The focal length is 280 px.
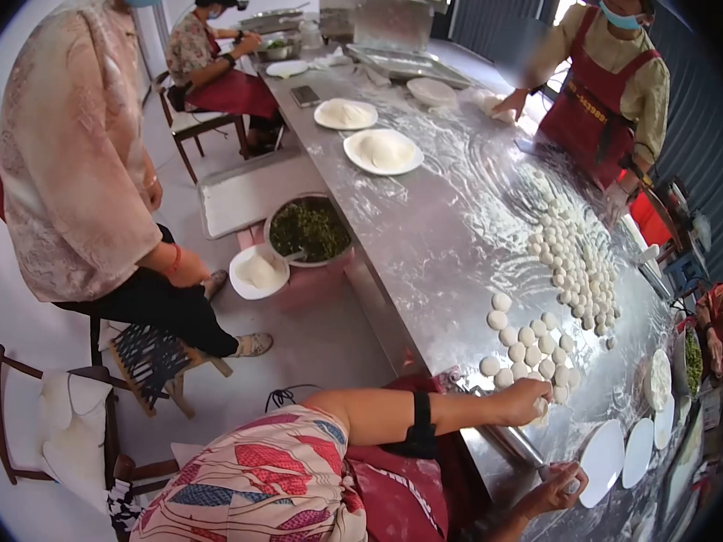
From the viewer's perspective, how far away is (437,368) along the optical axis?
41.1cm

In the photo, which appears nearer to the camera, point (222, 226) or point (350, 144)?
point (350, 144)

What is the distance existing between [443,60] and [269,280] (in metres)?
3.569

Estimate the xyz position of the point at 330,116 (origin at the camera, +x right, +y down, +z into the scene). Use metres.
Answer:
(-0.080, -0.425, 0.669)

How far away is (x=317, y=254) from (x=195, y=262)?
0.415m

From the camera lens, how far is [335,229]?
2.648 feet

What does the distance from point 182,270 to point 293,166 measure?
0.731m

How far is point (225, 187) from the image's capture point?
920mm

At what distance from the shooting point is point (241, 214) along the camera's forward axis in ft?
2.855

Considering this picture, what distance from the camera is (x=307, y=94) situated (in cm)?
75.6

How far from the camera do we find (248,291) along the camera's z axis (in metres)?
0.748

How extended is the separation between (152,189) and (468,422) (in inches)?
32.37

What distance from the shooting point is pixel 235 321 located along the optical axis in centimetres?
100.4

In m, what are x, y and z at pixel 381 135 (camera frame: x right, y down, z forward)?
(0.052, -0.335, 0.627)

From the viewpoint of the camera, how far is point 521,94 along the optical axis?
68.2 centimetres

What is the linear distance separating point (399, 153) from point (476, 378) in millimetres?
515

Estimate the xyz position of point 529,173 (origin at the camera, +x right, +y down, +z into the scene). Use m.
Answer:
(0.506, -0.296, 0.684)

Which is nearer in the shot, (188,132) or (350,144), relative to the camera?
(350,144)

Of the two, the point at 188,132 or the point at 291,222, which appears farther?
the point at 188,132

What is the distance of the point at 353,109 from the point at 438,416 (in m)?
0.746

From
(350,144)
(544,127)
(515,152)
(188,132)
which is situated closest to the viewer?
(350,144)

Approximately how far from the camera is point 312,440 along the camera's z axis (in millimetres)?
193

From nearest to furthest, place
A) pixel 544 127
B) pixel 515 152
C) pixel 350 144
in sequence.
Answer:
pixel 350 144
pixel 515 152
pixel 544 127
